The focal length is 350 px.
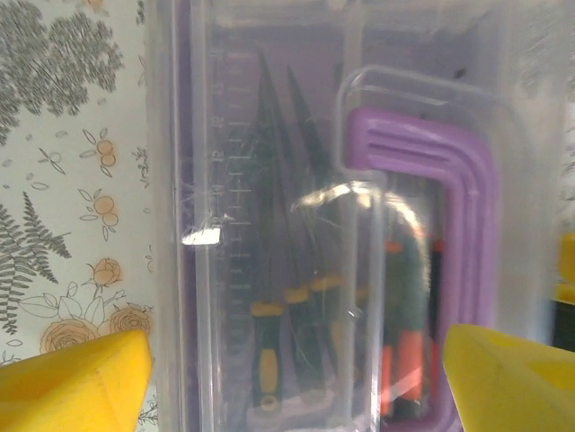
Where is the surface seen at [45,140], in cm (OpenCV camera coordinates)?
(-15.5, -4.8, 21.9)

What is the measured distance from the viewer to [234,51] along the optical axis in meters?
0.145

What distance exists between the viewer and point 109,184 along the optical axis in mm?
225

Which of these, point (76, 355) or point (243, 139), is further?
point (243, 139)

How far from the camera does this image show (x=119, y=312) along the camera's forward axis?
0.234m

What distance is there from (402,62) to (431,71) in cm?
1.5

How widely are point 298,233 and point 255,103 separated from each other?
5.6 centimetres

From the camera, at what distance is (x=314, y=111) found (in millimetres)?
145

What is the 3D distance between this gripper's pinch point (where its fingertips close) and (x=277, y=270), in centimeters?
4.6

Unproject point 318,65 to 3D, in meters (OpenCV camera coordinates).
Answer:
(0.012, -0.064, 0.148)

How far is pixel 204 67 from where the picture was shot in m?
0.143

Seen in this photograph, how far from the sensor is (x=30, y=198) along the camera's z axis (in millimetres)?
222

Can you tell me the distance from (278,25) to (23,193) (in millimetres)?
193

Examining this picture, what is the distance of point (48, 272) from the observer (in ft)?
0.748

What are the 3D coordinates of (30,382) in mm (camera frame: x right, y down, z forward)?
(-54, 34, 71)

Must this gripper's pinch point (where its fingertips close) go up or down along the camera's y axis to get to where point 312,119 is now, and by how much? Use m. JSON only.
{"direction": "up", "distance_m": 0.074}

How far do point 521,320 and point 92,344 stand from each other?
0.183m

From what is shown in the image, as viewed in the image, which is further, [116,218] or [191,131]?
[116,218]

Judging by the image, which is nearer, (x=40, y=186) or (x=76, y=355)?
(x=76, y=355)

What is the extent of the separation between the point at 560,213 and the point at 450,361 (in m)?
0.226

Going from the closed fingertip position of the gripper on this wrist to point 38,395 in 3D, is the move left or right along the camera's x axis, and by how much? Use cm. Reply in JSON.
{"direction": "left", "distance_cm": 5.0}

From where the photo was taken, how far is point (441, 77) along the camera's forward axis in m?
0.162

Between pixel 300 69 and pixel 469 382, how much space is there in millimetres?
126

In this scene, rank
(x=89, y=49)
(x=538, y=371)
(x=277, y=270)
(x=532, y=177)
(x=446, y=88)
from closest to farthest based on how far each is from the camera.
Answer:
(x=538, y=371) < (x=277, y=270) < (x=446, y=88) < (x=89, y=49) < (x=532, y=177)

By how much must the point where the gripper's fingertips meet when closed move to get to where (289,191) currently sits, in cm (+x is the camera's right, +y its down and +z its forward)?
(-0.2, -4.4, 4.4)

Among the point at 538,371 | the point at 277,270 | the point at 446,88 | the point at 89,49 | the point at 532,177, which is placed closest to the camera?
the point at 538,371

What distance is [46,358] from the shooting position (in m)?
0.076
